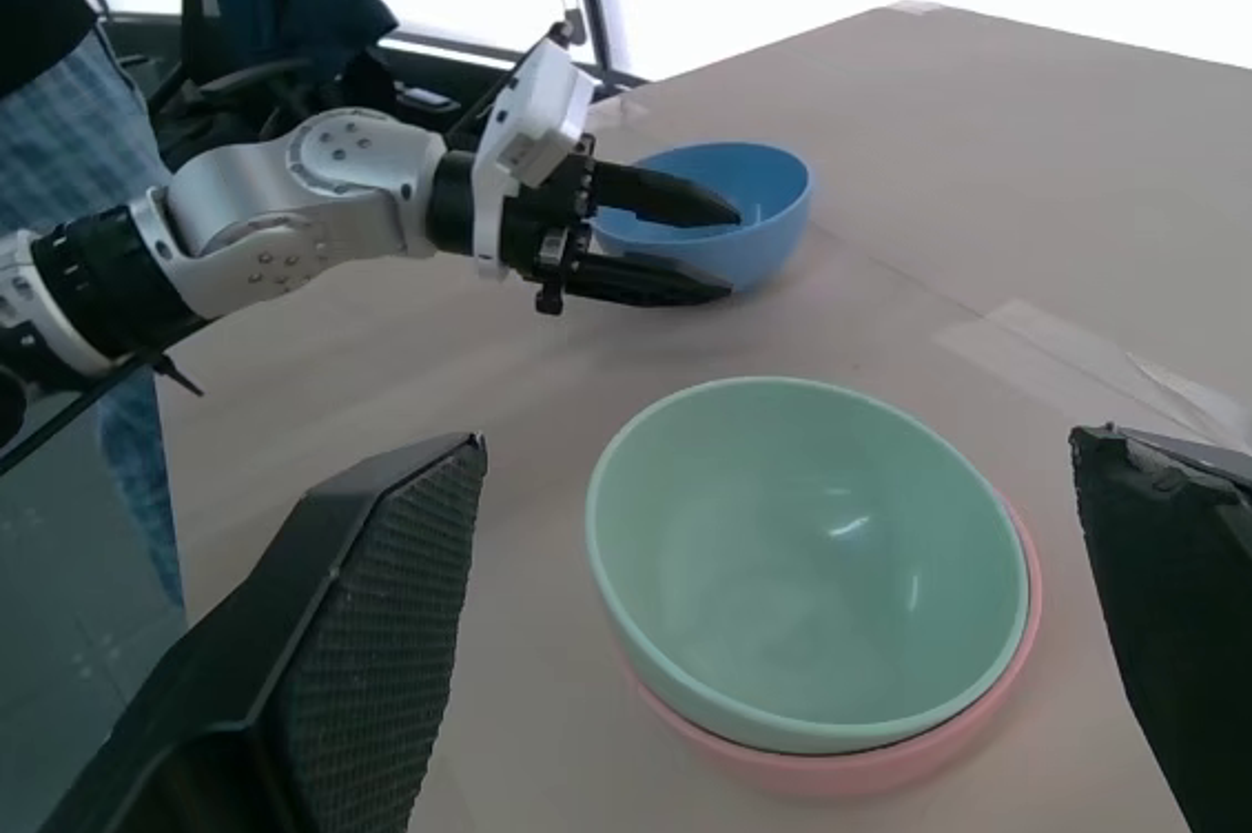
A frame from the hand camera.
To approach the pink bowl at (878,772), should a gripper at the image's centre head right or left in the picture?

right

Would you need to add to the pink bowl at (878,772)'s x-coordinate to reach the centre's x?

no

